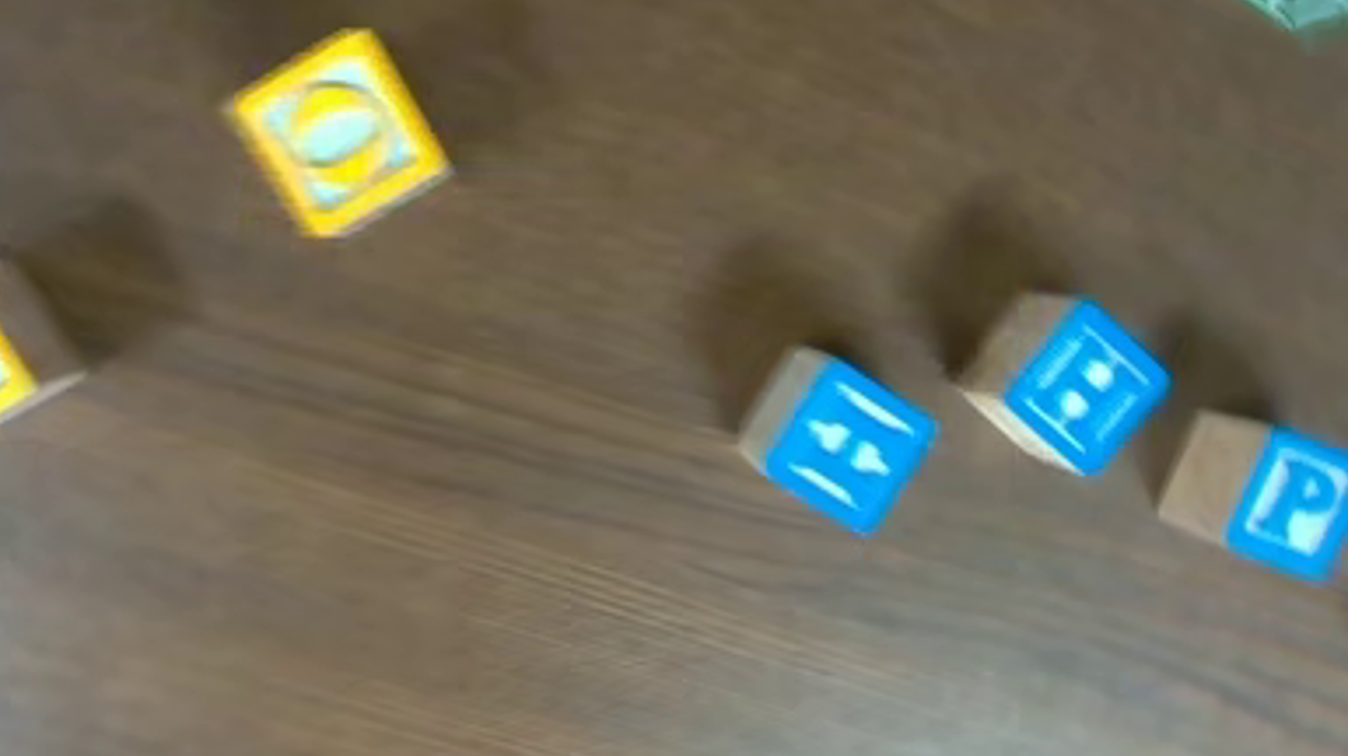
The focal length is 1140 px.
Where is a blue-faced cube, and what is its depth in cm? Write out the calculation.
Location: (835, 442)
Edges: (764, 390), (904, 483)
Apparent size = sqrt((904 - 764)^2 + (483 - 390)^2) = 168 px
Real size: about 4.0 cm
Distance from the camera = focal length * real size / apparent size = 1140 * 4.0 / 168 = 27.1 cm
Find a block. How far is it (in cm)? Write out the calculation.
Location: (327, 120)
Edges: (293, 60), (383, 210)
Apparent size = sqrt((383 - 293)^2 + (210 - 60)^2) = 175 px
Real size: about 3.3 cm
Distance from the camera = focal length * real size / apparent size = 1140 * 3.3 / 175 = 21.5 cm
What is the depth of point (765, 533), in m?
0.288
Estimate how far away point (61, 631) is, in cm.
26.8
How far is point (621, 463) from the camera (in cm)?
27.8
